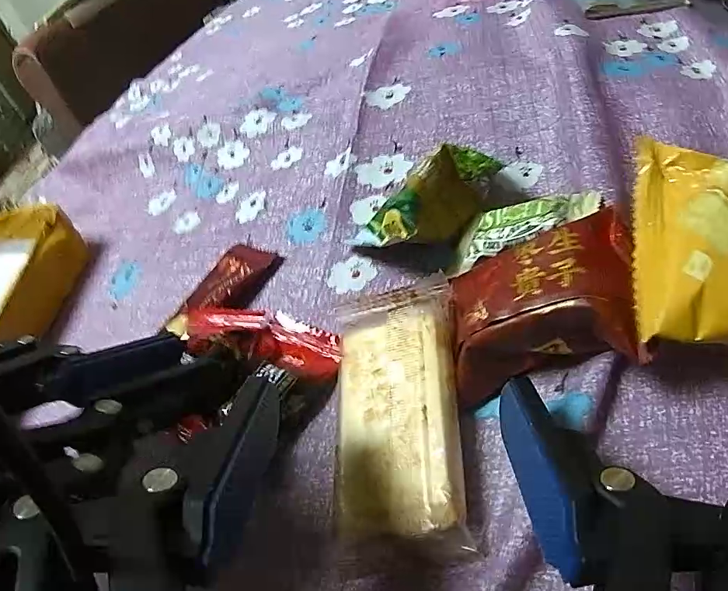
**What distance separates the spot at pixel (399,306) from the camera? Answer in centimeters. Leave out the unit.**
16

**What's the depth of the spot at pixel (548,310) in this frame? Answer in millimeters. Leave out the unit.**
116

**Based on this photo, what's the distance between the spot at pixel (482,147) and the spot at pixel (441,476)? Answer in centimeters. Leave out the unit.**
15

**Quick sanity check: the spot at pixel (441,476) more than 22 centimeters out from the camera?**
No

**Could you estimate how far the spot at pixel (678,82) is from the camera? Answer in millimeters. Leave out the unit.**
178

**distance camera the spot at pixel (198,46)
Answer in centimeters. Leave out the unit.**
51

